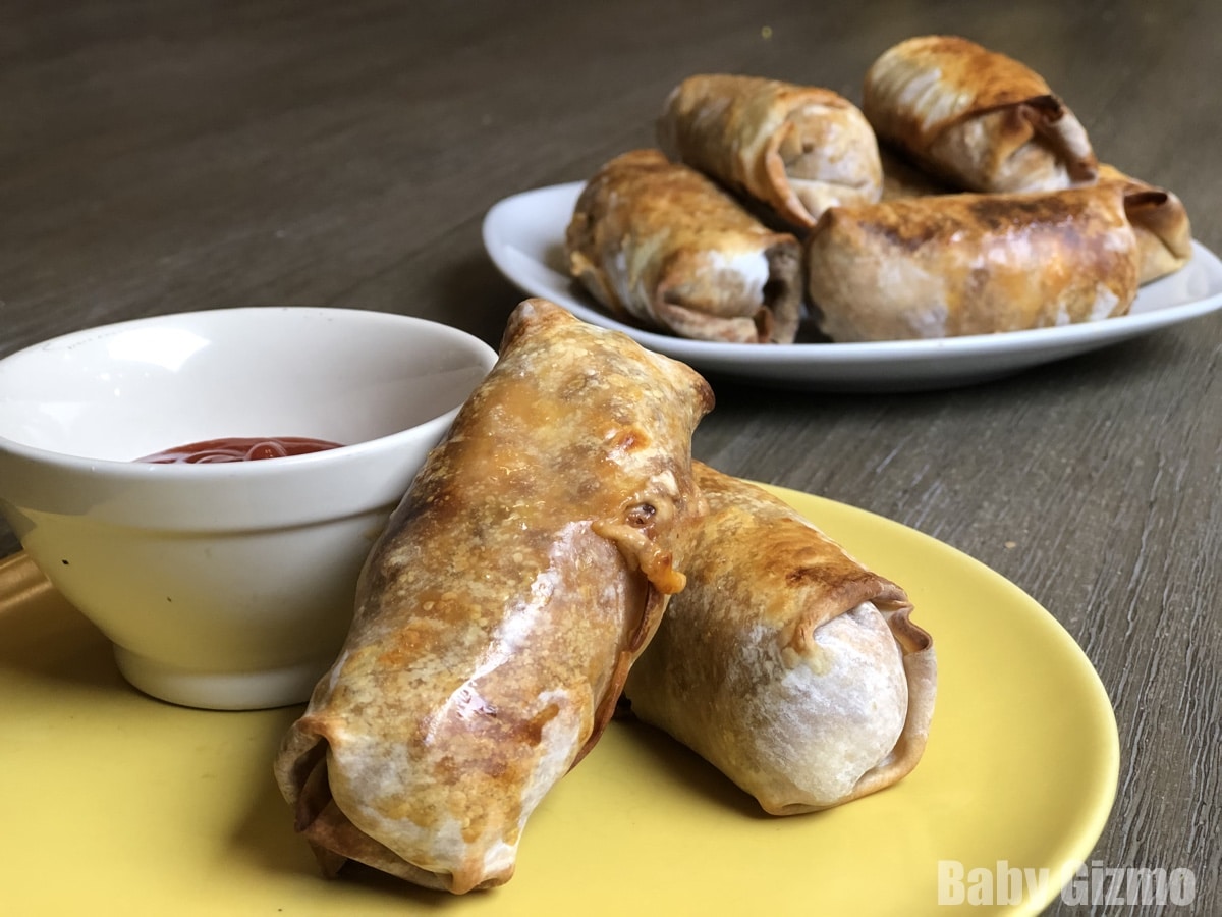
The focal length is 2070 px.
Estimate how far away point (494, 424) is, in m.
0.390
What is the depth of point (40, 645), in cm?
44.9
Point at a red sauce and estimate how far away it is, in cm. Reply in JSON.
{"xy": [238, 448], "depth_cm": 46.0}
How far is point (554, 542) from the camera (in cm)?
36.6
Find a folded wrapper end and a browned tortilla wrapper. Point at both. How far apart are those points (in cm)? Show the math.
Folded wrapper end: at (340, 827), depth ≈ 35.4 cm
Browned tortilla wrapper: at (500, 607), depth ≈ 35.9 cm
Offset across the image ≈ 4.6 cm
Depth offset = 35.9 − 35.4 = 0.5 cm
Straight-line distance = √(offset across the image² + depth offset²) = √(4.6² + 0.5²) = 4.6 cm
